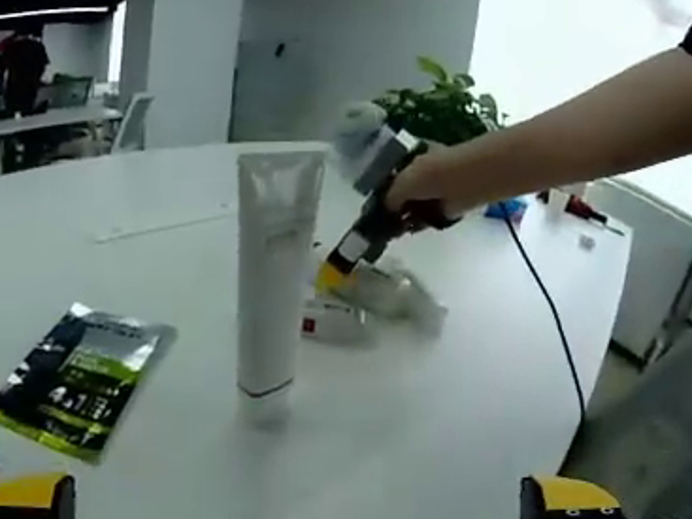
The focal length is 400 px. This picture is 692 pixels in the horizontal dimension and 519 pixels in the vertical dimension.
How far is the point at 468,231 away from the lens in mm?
780

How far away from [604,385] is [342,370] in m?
1.978

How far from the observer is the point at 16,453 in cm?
17.7

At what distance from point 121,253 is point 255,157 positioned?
362 mm

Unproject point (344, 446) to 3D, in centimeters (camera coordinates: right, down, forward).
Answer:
(0.1, 13.1, 26.1)

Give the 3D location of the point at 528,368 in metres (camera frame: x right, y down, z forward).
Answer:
(0.200, 0.111, 0.386)

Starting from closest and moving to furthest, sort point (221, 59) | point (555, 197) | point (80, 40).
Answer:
1. point (555, 197)
2. point (221, 59)
3. point (80, 40)

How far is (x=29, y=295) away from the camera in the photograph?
33.6 cm

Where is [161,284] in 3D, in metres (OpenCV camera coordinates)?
(-0.203, 0.024, 0.407)

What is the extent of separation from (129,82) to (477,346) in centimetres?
326.1

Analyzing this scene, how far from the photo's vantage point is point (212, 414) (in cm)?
26.3

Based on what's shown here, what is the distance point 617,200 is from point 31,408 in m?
2.511

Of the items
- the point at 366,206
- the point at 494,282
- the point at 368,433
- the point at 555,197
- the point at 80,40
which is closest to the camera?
the point at 368,433

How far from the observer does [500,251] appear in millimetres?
703

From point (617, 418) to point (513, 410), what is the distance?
1.723m

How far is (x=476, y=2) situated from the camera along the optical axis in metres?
2.185

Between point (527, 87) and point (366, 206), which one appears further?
point (527, 87)

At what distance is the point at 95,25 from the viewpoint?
415.0 cm

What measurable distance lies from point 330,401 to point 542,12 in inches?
105.44

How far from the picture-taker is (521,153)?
0.302m

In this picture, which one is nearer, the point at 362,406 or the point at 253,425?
the point at 253,425

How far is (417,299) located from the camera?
427 millimetres

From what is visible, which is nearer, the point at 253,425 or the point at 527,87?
the point at 253,425
